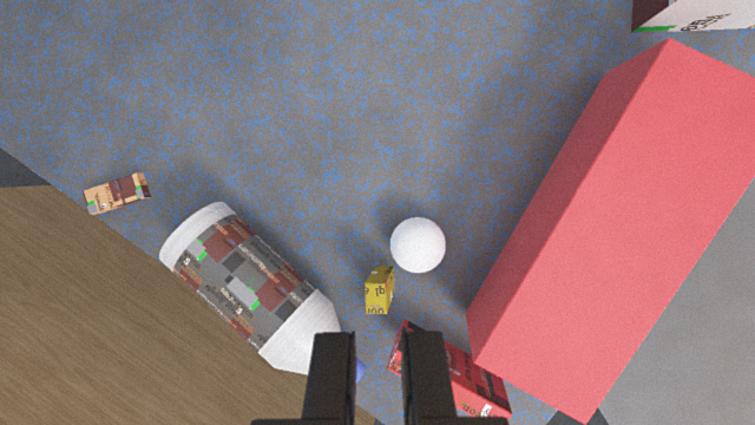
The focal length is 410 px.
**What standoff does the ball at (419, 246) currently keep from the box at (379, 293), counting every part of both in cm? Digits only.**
0.9

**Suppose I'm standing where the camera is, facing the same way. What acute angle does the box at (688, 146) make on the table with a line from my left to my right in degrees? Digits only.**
63

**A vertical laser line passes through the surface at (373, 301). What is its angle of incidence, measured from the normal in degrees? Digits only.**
0

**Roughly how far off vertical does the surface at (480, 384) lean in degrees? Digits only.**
0

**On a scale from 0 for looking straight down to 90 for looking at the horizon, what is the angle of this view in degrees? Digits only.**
11

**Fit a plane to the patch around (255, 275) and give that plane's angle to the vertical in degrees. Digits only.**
49

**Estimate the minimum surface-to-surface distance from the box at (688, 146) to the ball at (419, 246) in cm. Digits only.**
4.1

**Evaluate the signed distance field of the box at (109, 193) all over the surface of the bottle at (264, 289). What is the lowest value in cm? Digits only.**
6.3

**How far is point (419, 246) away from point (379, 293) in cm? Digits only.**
4.5

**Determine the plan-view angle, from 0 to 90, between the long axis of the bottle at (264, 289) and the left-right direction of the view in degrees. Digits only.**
42

